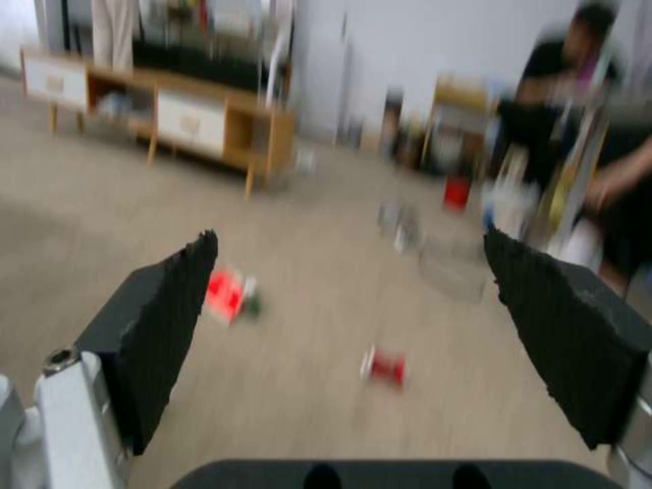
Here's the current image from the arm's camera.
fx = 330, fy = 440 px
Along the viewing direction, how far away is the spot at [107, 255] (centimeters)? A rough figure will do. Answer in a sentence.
Seen from the camera, the spot at [107, 255] lies at a depth of 112 cm.

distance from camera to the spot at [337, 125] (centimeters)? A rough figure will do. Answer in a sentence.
Seen from the camera, the spot at [337, 125] lies at a depth of 456 cm.

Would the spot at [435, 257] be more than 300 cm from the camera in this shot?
No.

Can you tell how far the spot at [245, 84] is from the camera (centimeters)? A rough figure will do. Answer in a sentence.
The range from the camera to the spot at [245, 84] is 210 cm.

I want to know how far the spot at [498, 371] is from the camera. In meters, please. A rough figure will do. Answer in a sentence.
Measured from the camera, the spot at [498, 371] is 1.01 m away.

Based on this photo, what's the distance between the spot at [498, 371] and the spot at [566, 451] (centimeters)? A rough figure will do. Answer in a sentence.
The spot at [566, 451] lies at a distance from the spot at [498, 371] of about 24 cm.

